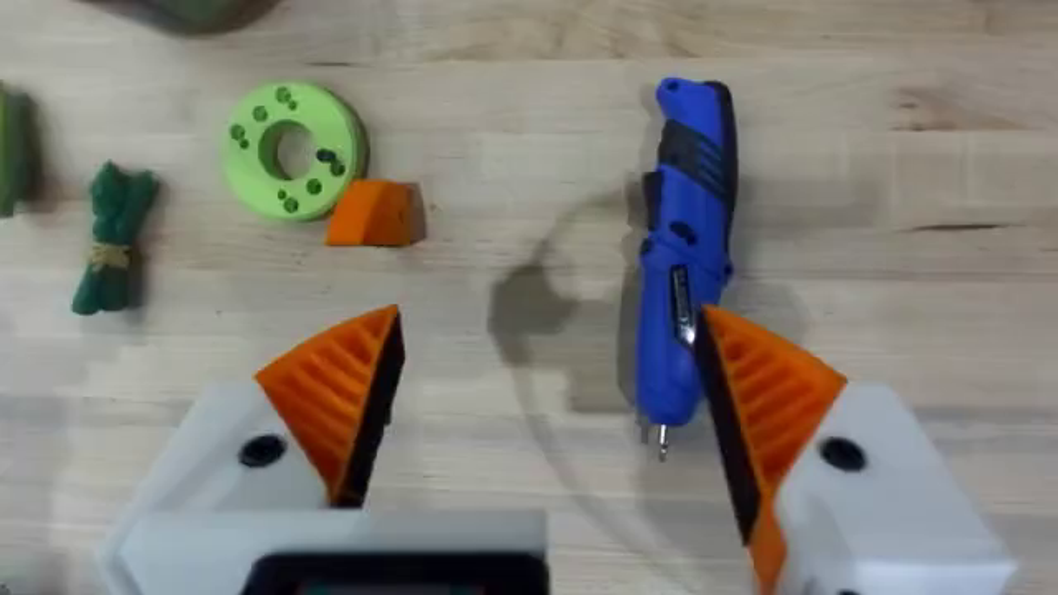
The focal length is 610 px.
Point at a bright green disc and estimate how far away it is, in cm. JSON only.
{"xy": [281, 106], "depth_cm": 37.9}
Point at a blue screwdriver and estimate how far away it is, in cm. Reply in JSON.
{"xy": [691, 182], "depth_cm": 34.5}
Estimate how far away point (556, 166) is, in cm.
38.8
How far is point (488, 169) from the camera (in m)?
0.392
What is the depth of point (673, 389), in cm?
34.8
